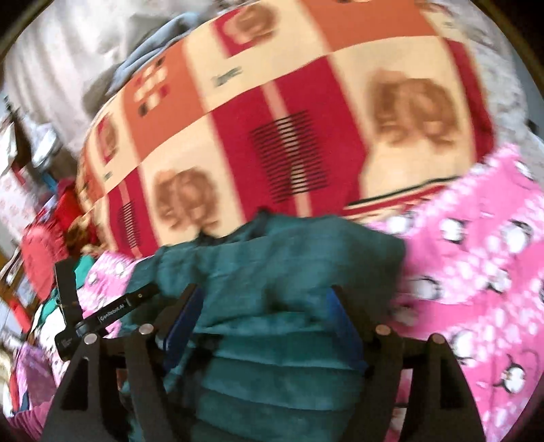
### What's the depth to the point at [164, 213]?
Close to 46.3 cm.

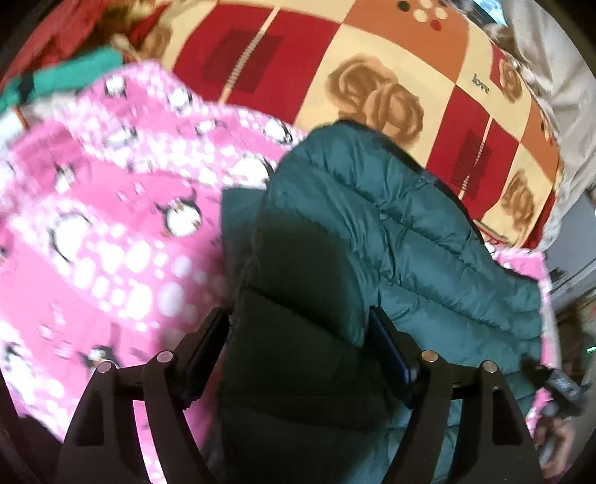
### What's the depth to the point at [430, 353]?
Close to 7.0 cm.

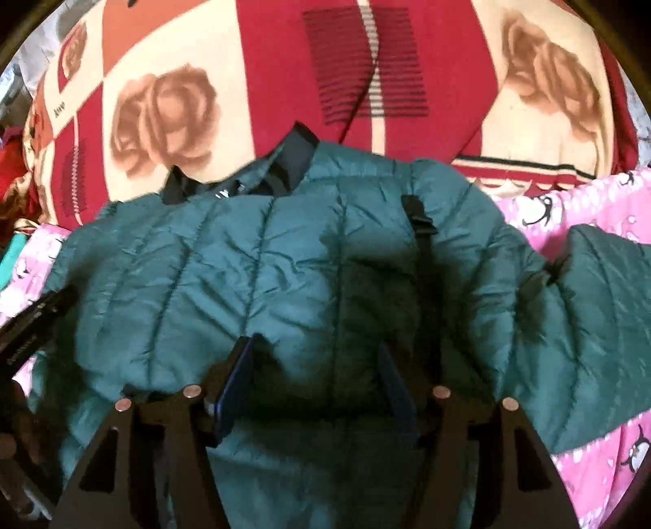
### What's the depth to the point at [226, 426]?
Close to 7.1 cm.

